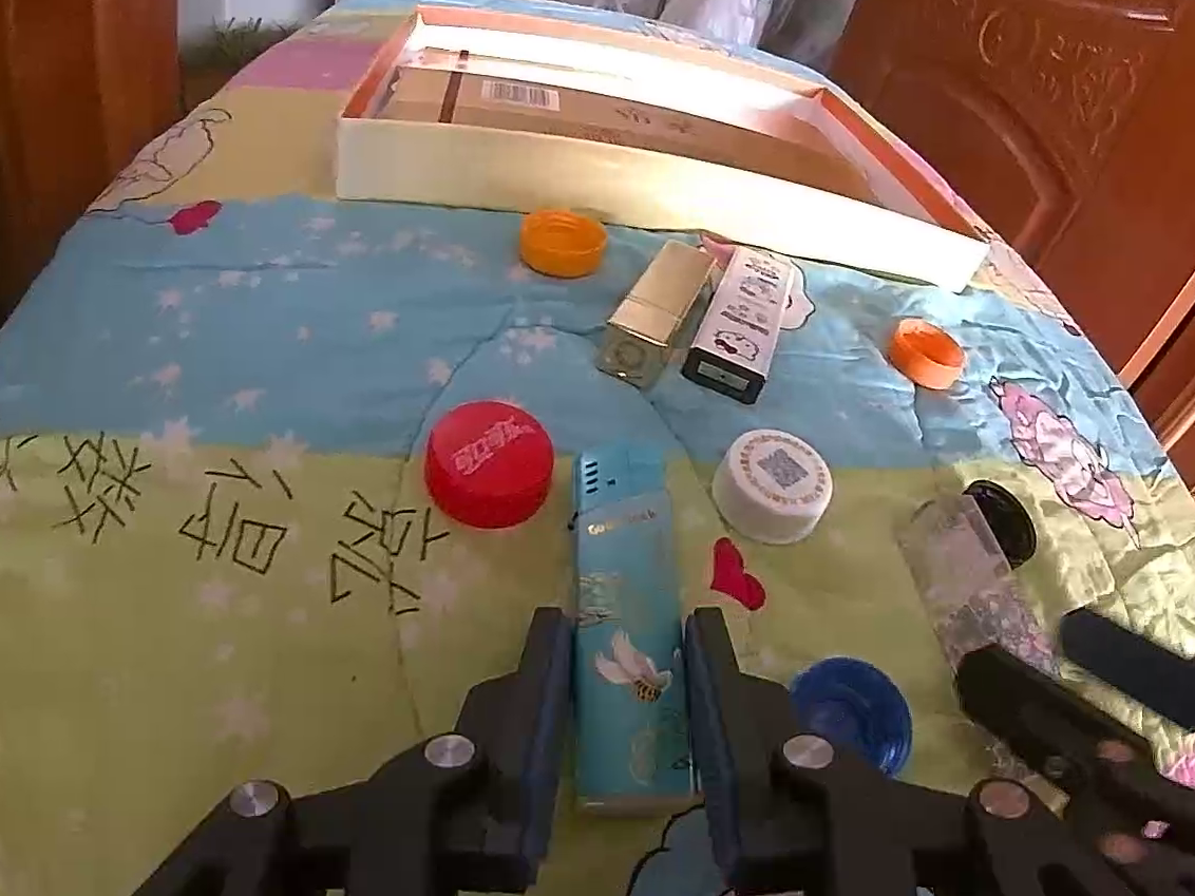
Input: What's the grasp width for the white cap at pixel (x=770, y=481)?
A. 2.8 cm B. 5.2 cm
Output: A
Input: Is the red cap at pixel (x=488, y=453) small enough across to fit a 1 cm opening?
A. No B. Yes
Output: A
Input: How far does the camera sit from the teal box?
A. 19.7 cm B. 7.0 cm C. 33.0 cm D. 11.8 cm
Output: D
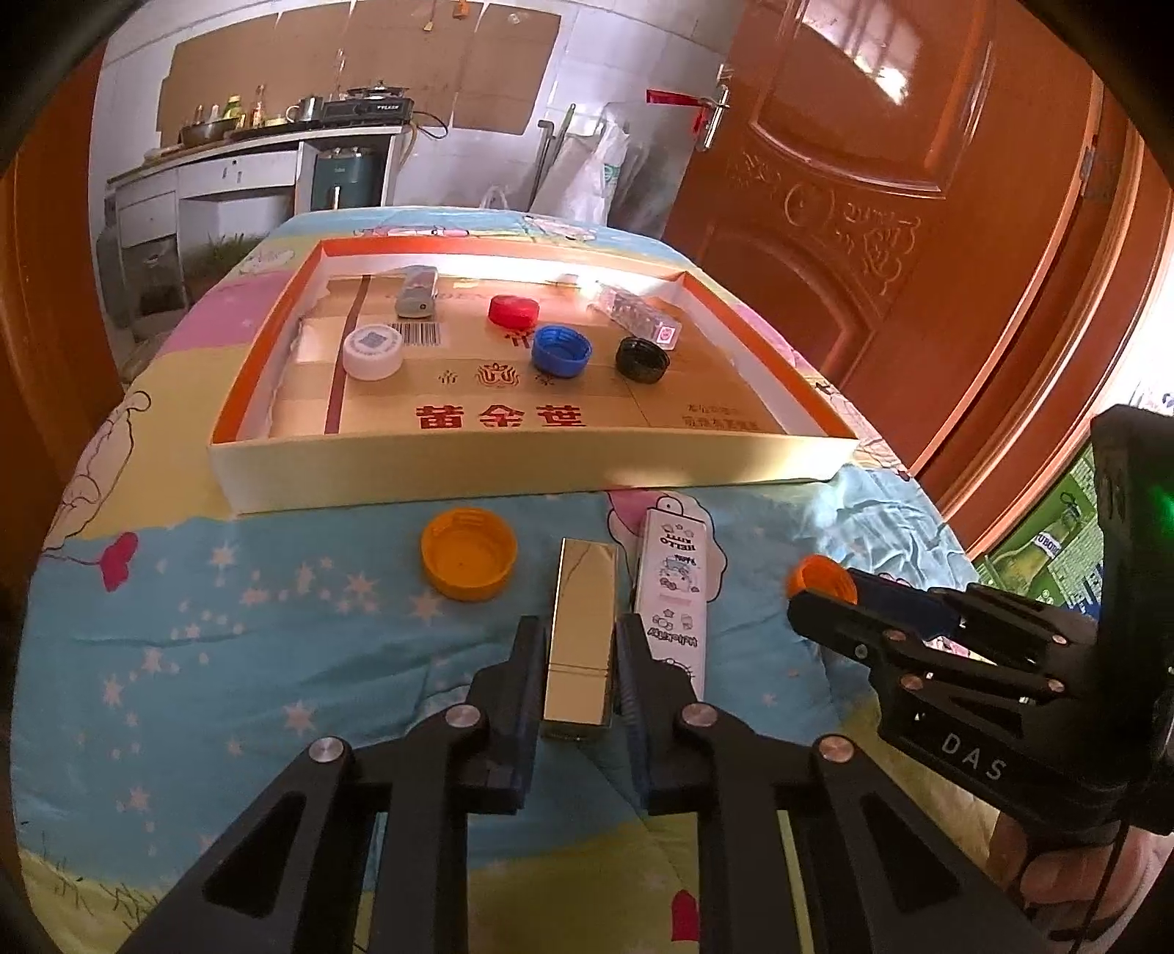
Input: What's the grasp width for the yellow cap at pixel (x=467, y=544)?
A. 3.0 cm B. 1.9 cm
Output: A
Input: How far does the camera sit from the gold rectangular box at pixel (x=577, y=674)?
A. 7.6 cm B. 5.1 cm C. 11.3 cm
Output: C
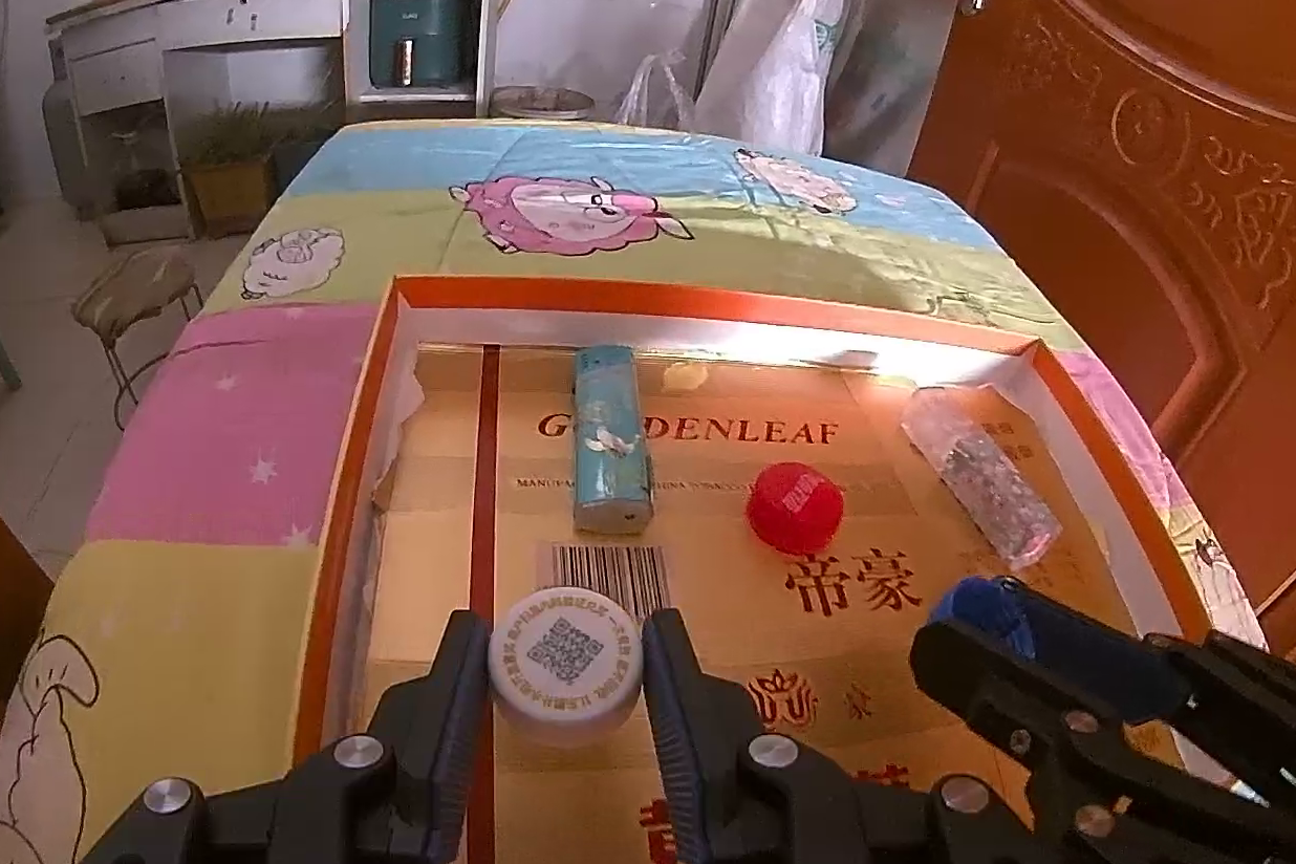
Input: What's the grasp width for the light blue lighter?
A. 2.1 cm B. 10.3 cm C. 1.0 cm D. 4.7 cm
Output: A
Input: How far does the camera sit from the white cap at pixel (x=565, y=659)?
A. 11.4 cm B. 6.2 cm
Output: A
